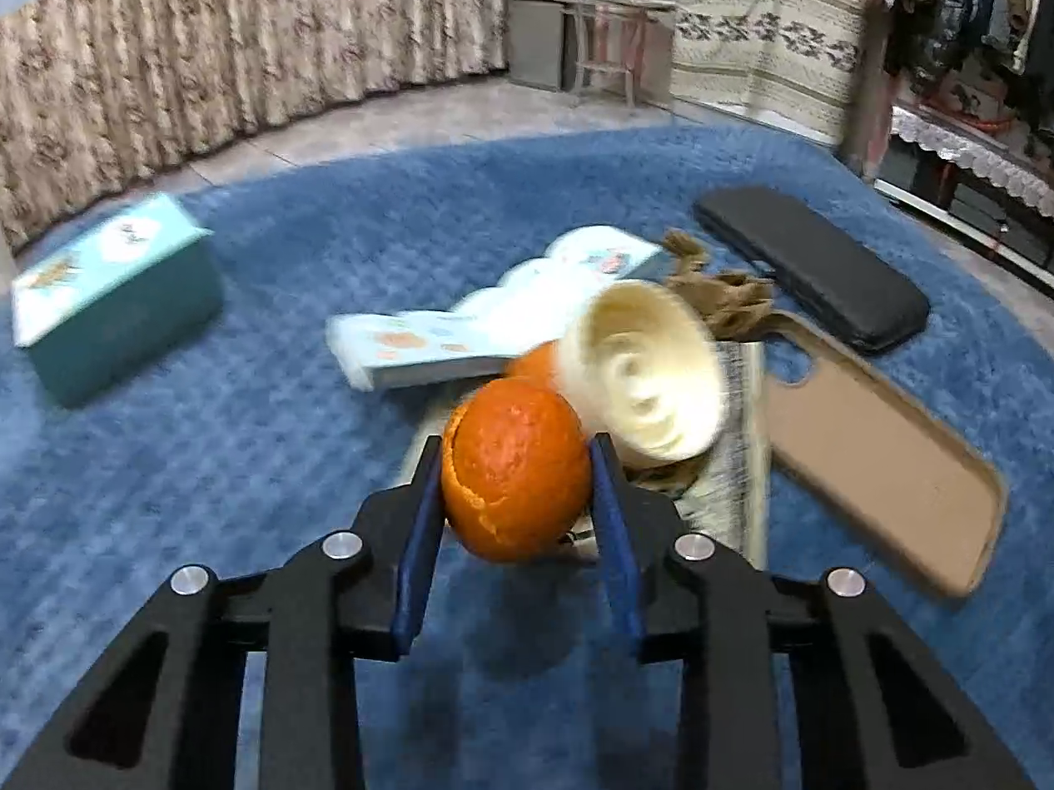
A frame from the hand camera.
<question>Work out which of the orange peel and the cream cup is closer to the camera.
(A) the orange peel
(B) the cream cup</question>
<answer>A</answer>
<question>Width across the orange peel, please.
(A) 1.5 centimetres
(B) 3.0 centimetres</question>
<answer>B</answer>
<question>Estimate how far the cream cup at (x=646, y=374) lies from the orange peel at (x=514, y=471) in the physical scene.
(A) 81.7 centimetres
(B) 7.7 centimetres
(C) 37.2 centimetres
(D) 17.0 centimetres</question>
<answer>B</answer>
